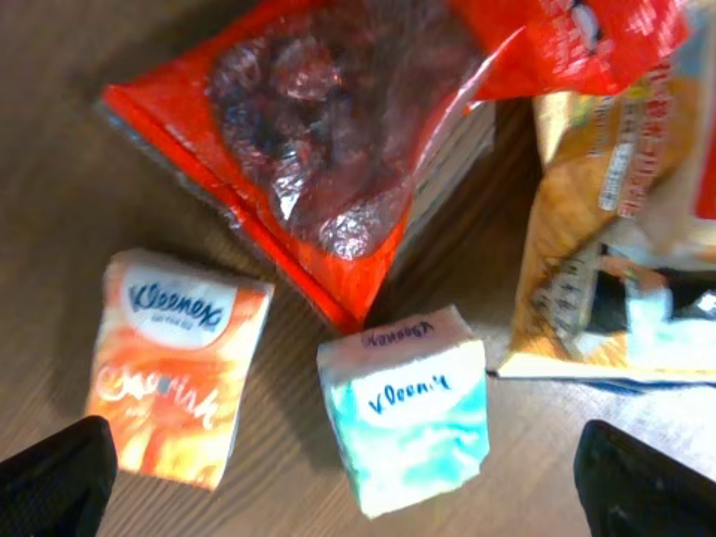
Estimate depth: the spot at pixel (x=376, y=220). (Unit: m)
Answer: Roughly 0.148 meters.
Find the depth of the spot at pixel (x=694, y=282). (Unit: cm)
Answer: Roughly 15.1 centimeters.
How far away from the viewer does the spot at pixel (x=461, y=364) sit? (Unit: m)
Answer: Roughly 0.162 meters.
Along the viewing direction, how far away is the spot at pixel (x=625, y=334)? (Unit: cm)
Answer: Roughly 15.5 centimeters.
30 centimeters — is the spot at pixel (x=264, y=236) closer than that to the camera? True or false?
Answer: True.
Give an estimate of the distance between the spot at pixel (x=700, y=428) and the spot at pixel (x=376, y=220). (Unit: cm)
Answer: Roughly 20.3 centimeters.
